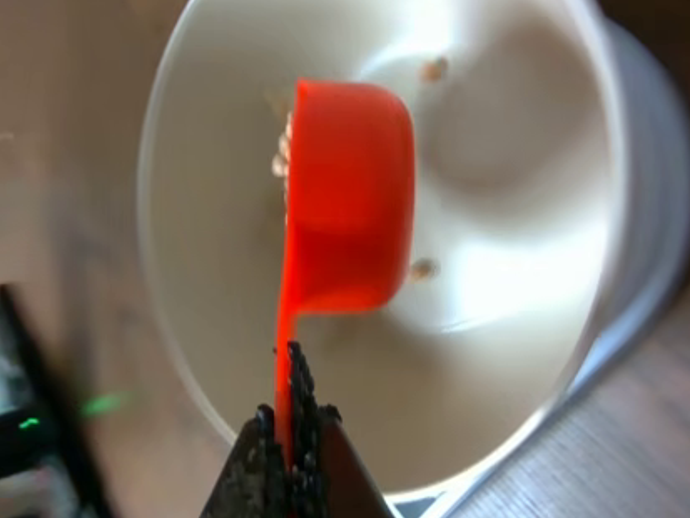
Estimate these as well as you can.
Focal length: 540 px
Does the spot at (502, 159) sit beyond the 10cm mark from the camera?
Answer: yep
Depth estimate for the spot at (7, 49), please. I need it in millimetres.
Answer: about 563mm
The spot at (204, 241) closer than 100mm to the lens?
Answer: nope
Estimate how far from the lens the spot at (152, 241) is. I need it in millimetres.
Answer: about 205mm
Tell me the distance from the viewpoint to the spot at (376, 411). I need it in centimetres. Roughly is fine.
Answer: about 18cm
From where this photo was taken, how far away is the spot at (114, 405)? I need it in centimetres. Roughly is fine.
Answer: about 45cm
